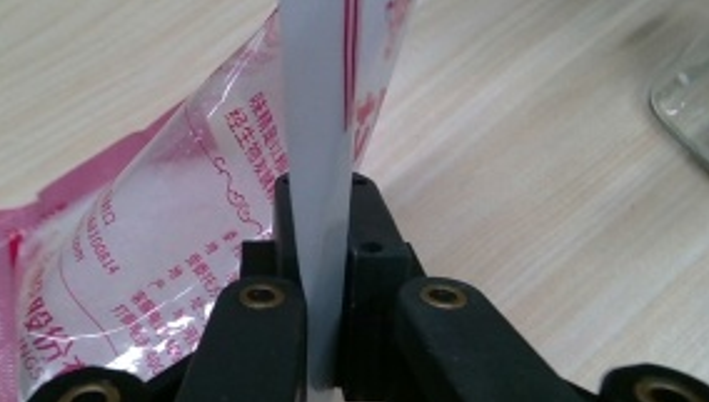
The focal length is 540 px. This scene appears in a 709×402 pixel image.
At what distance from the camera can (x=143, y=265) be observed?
0.596 feet

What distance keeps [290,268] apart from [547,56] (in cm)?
20.2

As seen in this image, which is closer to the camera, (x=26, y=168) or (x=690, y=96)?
(x=26, y=168)

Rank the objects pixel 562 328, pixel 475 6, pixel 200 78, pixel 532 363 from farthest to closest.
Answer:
pixel 475 6 → pixel 200 78 → pixel 562 328 → pixel 532 363

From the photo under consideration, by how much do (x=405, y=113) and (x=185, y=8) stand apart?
11.3 centimetres

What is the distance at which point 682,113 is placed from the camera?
237mm

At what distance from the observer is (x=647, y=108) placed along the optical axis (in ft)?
0.794

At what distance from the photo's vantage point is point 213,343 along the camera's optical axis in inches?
2.54

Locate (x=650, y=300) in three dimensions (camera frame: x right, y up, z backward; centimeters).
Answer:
(10.3, -3.5, -20.3)

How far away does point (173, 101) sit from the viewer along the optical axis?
8.74 inches

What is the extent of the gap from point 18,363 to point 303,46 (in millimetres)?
161

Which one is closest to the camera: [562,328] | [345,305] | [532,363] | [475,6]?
[532,363]

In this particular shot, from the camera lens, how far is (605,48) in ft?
0.838

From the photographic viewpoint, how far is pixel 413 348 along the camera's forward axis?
0.071 metres

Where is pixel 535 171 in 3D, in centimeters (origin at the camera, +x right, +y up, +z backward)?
(7.0, 1.2, -22.3)

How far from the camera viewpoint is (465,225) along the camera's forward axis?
0.687 ft

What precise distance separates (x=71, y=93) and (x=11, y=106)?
2.5 cm

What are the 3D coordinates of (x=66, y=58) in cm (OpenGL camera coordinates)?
(-12.8, 6.3, -22.7)

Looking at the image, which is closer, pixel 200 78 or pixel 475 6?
pixel 200 78

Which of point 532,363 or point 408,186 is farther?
point 408,186

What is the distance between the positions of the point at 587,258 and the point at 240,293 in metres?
0.166

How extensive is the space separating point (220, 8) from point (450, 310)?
0.706ft

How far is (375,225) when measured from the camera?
3.67 inches
